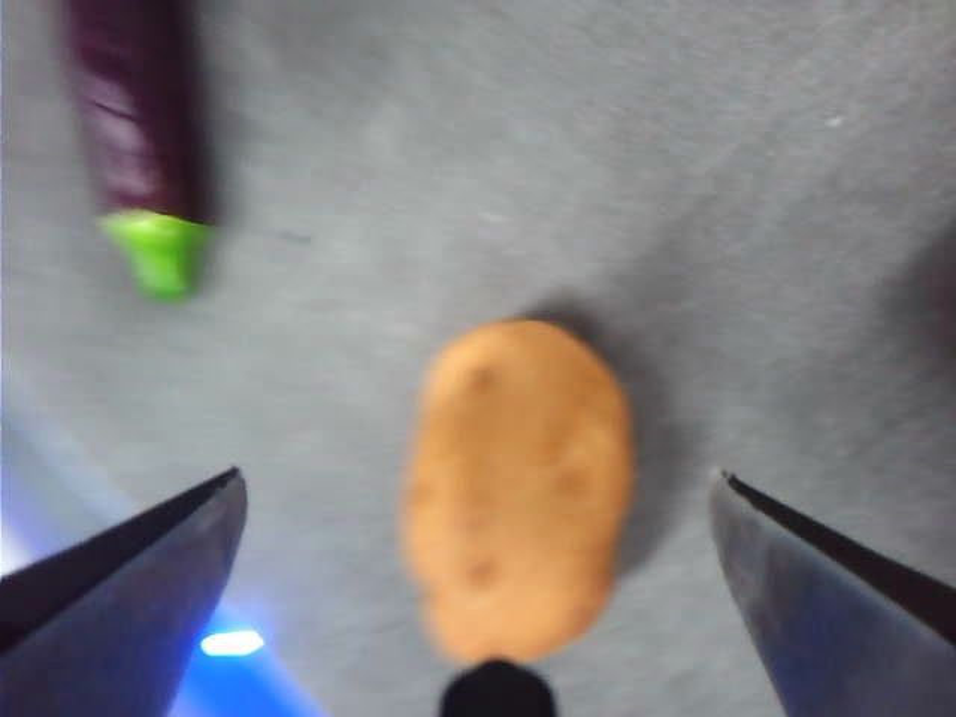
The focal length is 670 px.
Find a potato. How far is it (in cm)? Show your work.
Position in the image: (519, 484)
Endpoints: (494, 656), (542, 322)
Apparent span = sqrt((542 - 494)^2 + (656 - 322)^2) = 337 px
True span ≈ 8.9 cm
Distance = focal length * true span / apparent span = 670 * 8.9 / 337 = 17.7 cm
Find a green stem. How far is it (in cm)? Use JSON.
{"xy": [162, 251], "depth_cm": 23.4}
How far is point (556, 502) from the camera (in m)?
0.17
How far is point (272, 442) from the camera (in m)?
0.24
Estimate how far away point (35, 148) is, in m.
0.27
